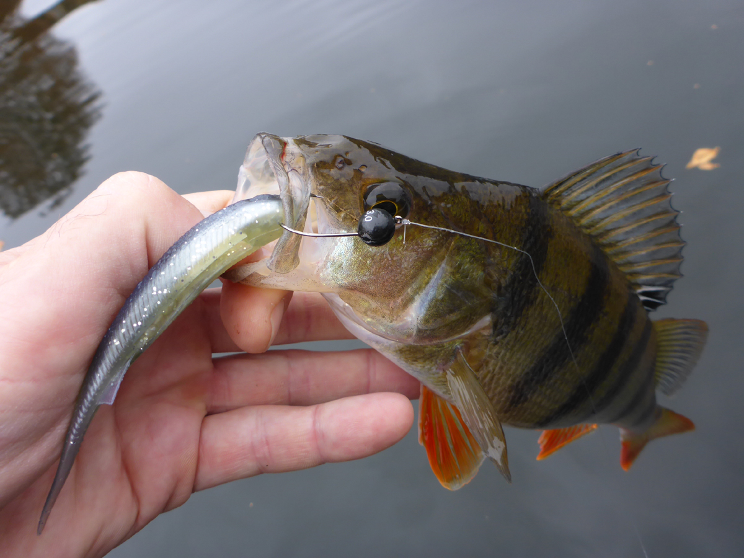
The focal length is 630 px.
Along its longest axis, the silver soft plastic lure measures 11.2 cm.
